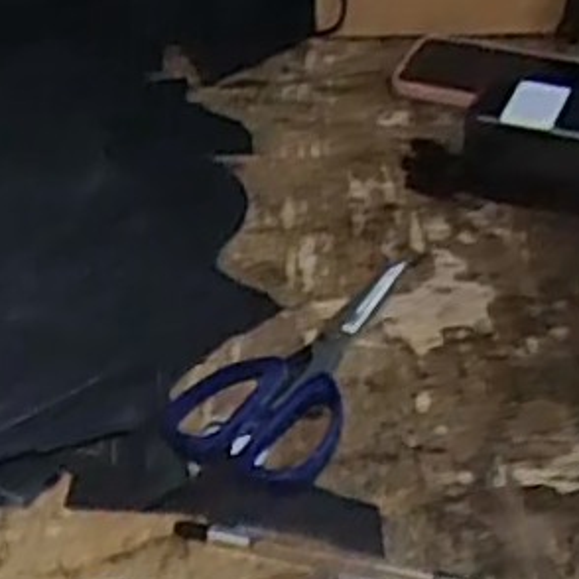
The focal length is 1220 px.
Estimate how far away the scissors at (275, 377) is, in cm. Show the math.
Edge pixels: (163, 413), (416, 261)
True size across the line of sight: about 15.2 cm
Size in the image = sqrt((416 - 163)^2 + (413 - 261)^2) = 295 px
Distance from the camera = focal length * true size / size in the image = 1220 * 15.2 / 295 = 62.9 cm
